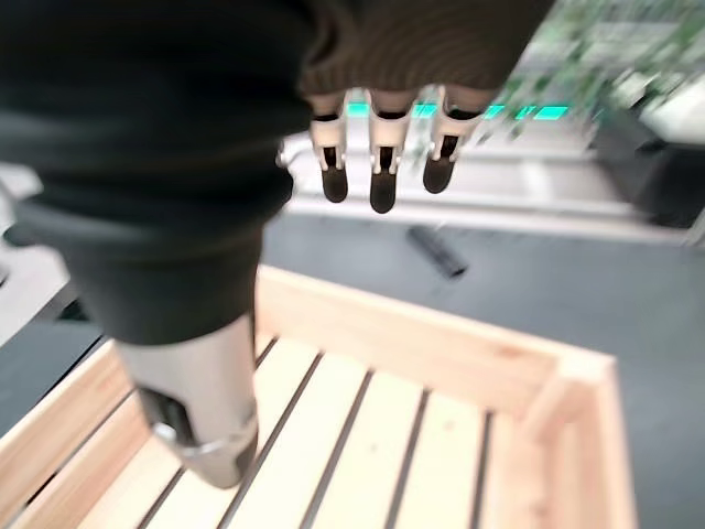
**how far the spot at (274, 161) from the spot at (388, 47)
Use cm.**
2.9 centimeters

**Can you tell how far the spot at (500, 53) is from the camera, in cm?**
6.9 centimeters

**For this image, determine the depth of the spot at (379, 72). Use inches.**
2.7 inches

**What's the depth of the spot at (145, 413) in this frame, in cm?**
9.2 centimeters

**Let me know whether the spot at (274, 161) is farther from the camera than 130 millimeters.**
no

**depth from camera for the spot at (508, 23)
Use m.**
0.062 meters

